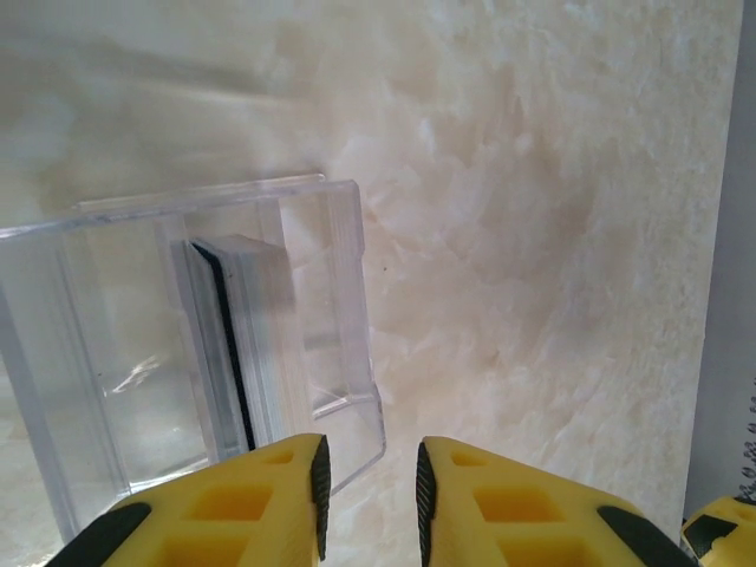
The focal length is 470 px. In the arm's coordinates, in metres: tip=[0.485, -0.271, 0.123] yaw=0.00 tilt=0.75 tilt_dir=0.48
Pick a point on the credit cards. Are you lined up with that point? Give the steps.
Credit cards: pixel (241, 344)
Where the gripper would land if it went straight down: (195, 349)
Error right in the picture ≈ 0.015 m
Error up in the picture ≈ 0.001 m
Picture right, in the arm's axes = (cos(yaw), sin(yaw)) = (cos(0.00), sin(0.00)) = (1.000, 0.000)
Picture up, in the arm's axes = (-sin(yaw), cos(yaw)) = (0.000, 1.000)
Move = error right * picture right + error up * picture up = 0.015 * (1.000, 0.000) + 0.001 * (0.000, 1.000) = (0.015, 0.001) m
Goal = tip + move = (0.485, -0.271) + (0.015, 0.001) = (0.500, -0.270) m
Length of the move = sqrt(0.015^2 + 0.001^2) = 0.015 m
Lined up (within 0.02 m)? 0.015 < 0.02, so yes
